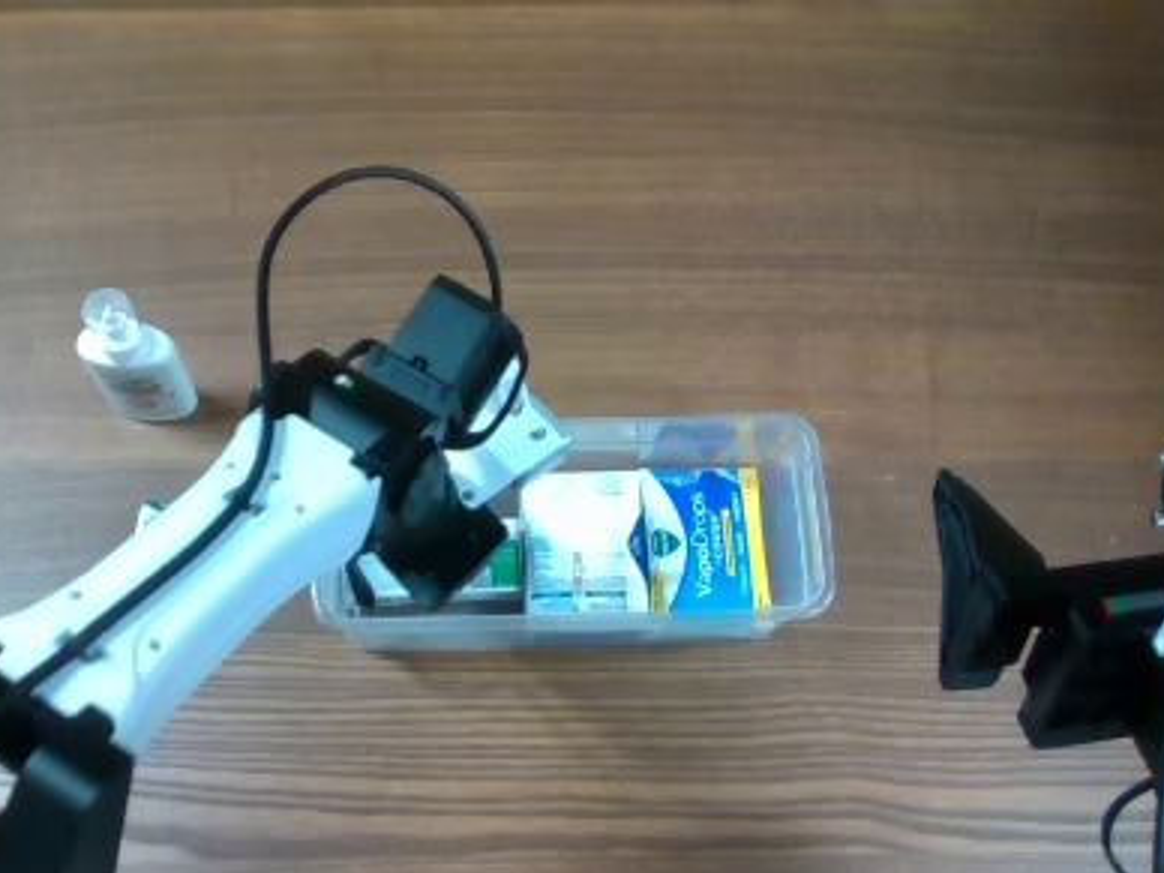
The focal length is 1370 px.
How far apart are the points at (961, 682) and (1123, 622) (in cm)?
6.8
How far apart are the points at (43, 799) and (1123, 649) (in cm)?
34.3
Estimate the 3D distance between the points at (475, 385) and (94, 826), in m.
0.319
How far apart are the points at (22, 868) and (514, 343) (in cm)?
36.0
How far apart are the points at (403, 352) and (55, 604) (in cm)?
23.7
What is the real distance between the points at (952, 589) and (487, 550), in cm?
30.5
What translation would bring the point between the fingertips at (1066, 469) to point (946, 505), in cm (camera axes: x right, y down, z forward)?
-5.0, 1.4, -1.4
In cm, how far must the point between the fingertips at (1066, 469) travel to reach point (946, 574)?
6.6
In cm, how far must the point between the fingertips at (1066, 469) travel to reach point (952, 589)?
7.1
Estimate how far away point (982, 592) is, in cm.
44.3
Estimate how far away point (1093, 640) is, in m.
0.427
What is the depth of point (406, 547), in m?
0.731
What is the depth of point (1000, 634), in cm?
45.3
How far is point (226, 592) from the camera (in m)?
0.502
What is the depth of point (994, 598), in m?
0.438
